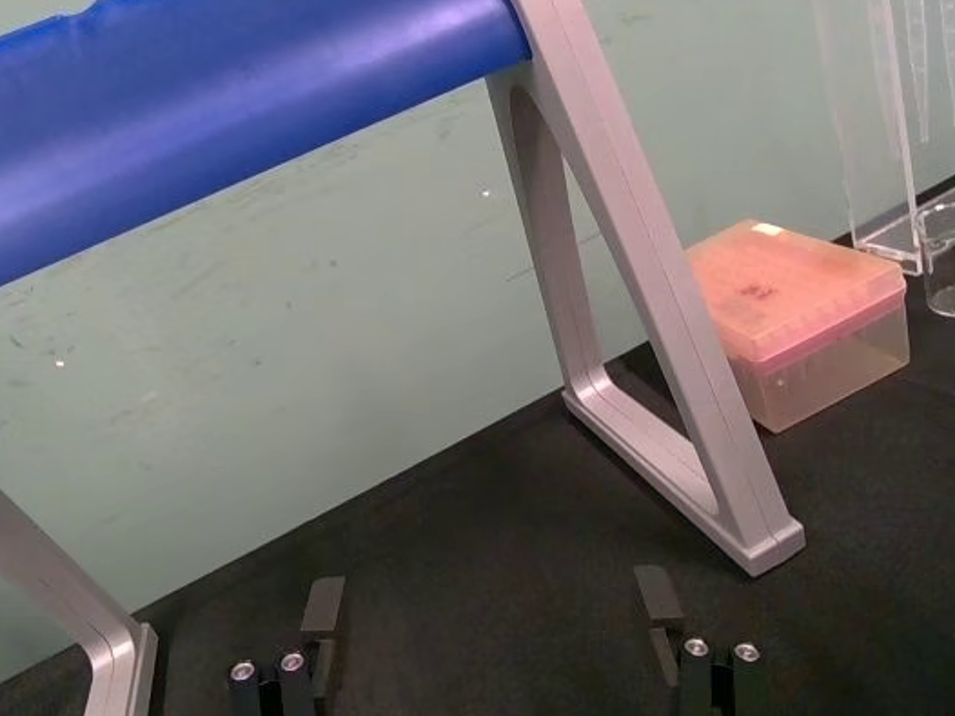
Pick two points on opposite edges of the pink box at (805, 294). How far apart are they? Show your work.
Real span ~ 8.5 cm
Edges: (776, 225), (848, 395)
Apparent span = sqrt((848 - 776)**2 + (395 - 225)**2) = 185 px
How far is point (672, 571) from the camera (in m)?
0.284
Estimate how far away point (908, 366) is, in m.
0.320
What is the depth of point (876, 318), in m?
0.300
